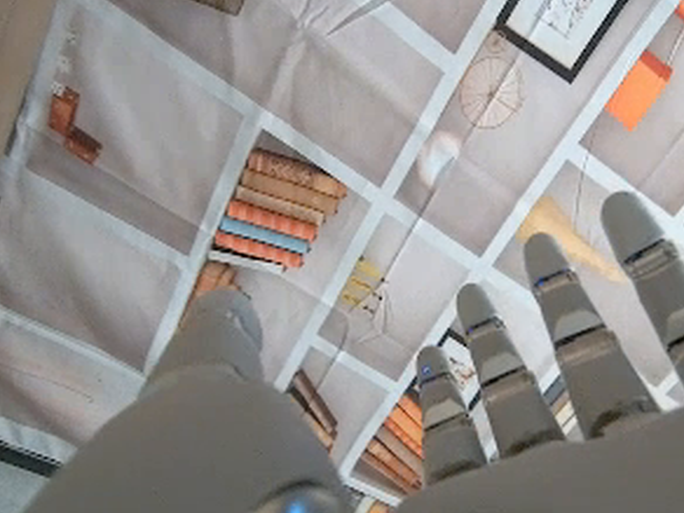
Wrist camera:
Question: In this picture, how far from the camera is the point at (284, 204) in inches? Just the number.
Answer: 24.6

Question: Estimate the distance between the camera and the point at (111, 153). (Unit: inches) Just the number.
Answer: 24.9

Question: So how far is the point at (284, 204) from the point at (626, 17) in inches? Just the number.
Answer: 15.8

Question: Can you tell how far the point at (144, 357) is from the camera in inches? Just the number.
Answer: 28.8

